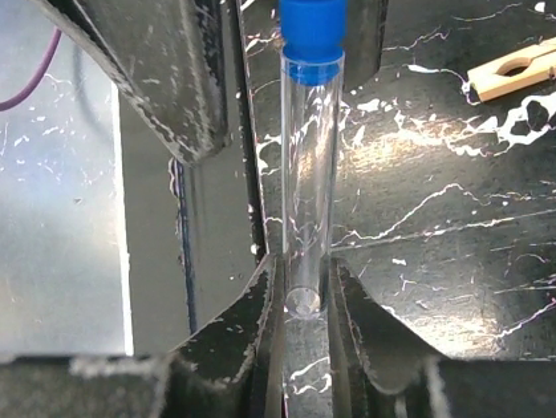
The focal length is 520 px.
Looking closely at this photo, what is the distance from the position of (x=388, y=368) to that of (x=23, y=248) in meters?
0.490

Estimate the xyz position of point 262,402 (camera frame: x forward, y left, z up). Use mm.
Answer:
(76, 2, -28)

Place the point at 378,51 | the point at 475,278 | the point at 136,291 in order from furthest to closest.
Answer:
the point at 136,291 → the point at 475,278 → the point at 378,51

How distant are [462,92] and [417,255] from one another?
0.098 m

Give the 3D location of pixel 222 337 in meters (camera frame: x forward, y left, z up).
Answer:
(0.089, 0.009, -0.022)

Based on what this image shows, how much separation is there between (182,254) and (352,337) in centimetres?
31.1

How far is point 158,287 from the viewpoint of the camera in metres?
0.397

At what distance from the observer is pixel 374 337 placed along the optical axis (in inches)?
3.39

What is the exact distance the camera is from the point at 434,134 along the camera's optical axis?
30.0cm

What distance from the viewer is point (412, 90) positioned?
311 millimetres

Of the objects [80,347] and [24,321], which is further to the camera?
[24,321]

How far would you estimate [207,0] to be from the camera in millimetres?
82

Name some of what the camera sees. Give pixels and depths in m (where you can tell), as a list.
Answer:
- blue cap [313,20]: 0.092 m
- thin clear tube [311,155]

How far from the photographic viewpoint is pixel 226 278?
36.6 centimetres

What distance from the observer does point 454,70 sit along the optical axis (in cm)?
29.8

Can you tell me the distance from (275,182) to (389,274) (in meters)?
0.102

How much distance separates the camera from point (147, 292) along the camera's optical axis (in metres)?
0.402

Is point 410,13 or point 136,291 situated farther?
point 136,291
